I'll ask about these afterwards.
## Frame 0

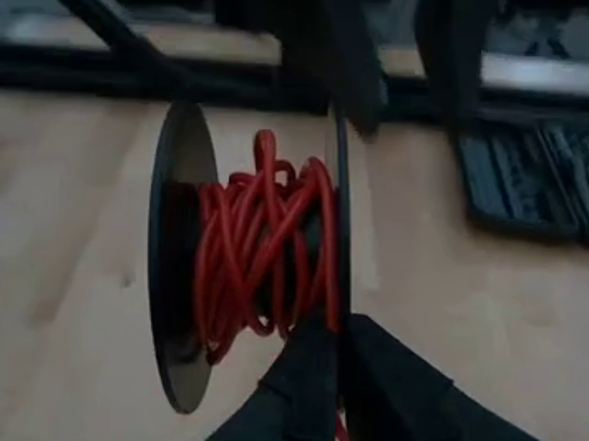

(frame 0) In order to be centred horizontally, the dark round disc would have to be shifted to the right.
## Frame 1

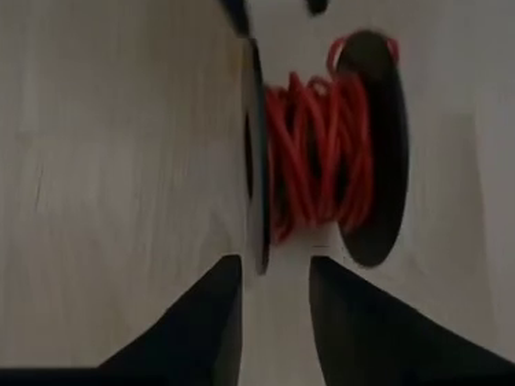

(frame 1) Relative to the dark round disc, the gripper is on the left.
